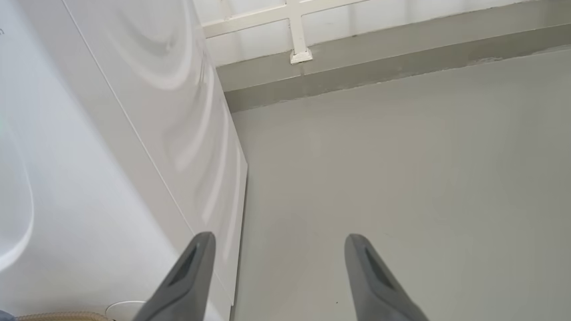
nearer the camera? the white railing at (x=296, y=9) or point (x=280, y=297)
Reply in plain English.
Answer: Of the white railing at (x=296, y=9) and point (x=280, y=297), the one in front from the camera's view is point (x=280, y=297).
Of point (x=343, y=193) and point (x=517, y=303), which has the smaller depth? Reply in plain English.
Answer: Of point (x=343, y=193) and point (x=517, y=303), the lower depth value goes to point (x=517, y=303).
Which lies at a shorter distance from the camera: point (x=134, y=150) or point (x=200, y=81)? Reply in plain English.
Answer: Measured from the camera, the closer of point (x=134, y=150) and point (x=200, y=81) is point (x=134, y=150).
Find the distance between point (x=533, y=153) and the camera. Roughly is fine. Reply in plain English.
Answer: Point (x=533, y=153) is at a depth of 61 centimeters.
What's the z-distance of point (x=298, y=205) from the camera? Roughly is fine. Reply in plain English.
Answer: The distance between the camera and point (x=298, y=205) comes out to 63 centimeters.
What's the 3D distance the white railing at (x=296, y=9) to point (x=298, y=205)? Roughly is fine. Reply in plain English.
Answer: distance from the white railing at (x=296, y=9) to point (x=298, y=205) is roughly 56 centimeters
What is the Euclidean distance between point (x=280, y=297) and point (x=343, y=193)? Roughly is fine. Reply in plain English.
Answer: A string stretched from point (x=280, y=297) to point (x=343, y=193) would measure 24 centimeters.
